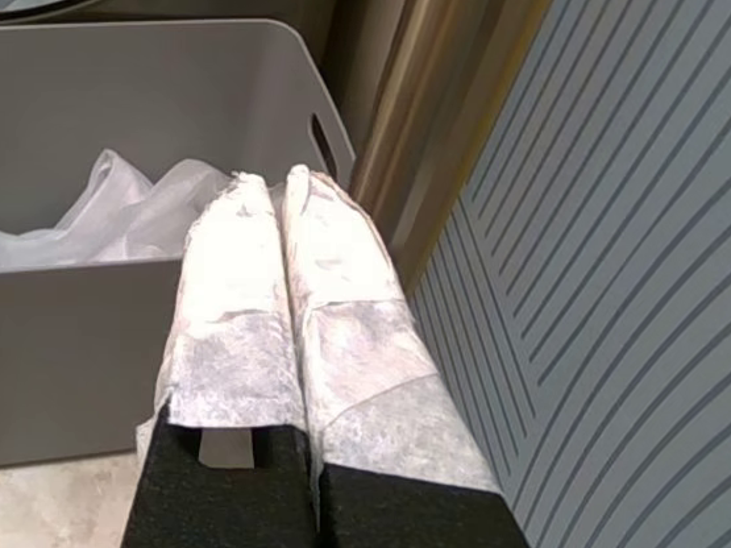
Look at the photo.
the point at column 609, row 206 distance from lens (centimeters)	32
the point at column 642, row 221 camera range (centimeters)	30
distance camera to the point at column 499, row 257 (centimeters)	39
